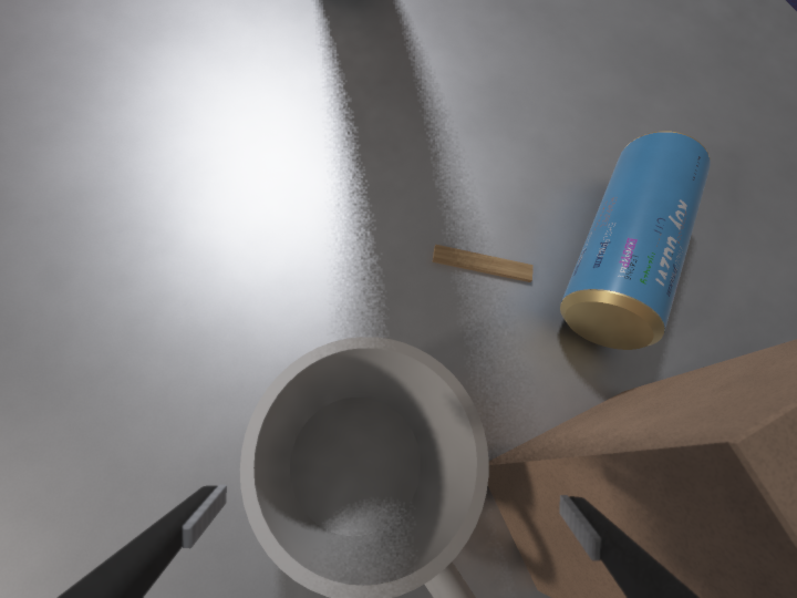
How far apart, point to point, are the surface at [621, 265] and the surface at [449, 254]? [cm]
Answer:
9.4
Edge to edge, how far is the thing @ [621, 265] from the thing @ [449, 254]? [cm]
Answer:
2.1
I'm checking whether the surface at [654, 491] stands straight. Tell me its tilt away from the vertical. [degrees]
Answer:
0
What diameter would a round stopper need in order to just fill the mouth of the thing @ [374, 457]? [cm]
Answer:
7.8
